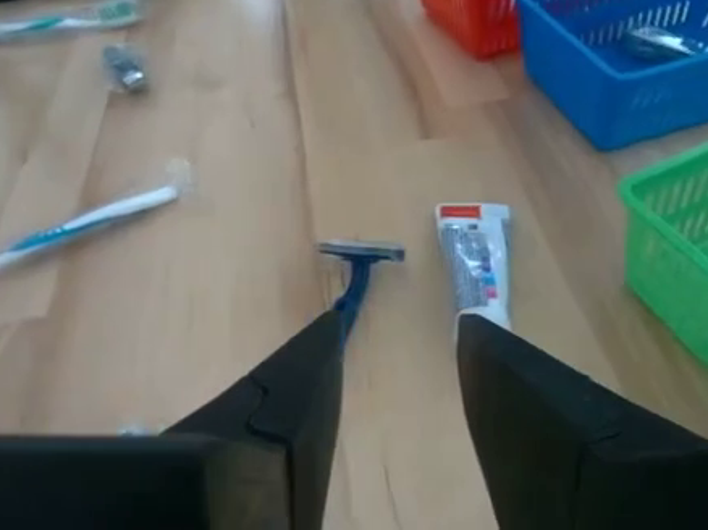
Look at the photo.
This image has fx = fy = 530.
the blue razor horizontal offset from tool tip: Left by 0.5 in.
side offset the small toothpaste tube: Right by 1.5 in.
